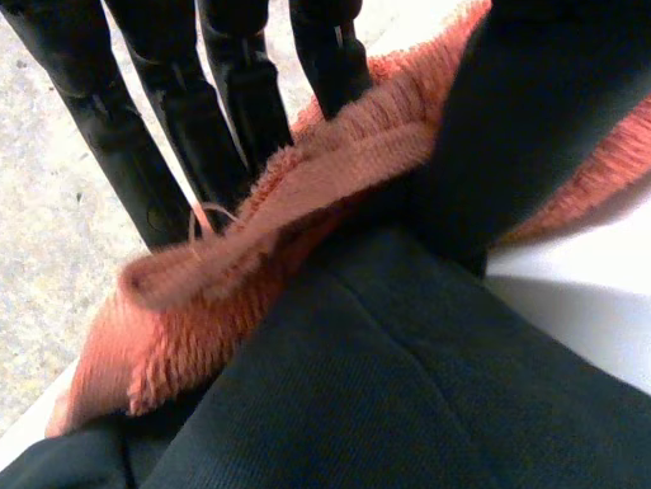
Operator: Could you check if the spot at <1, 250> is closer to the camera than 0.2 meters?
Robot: no
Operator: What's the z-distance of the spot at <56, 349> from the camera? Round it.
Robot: 0.43 meters
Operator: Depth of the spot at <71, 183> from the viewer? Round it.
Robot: 0.44 meters
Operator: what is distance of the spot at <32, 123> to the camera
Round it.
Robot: 0.43 meters
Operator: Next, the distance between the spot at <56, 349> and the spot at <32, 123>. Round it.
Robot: 0.20 meters
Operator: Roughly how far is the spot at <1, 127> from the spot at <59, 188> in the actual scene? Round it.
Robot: 0.07 meters
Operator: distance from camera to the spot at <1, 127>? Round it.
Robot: 0.41 meters
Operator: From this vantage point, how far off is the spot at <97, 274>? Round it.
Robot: 0.45 meters
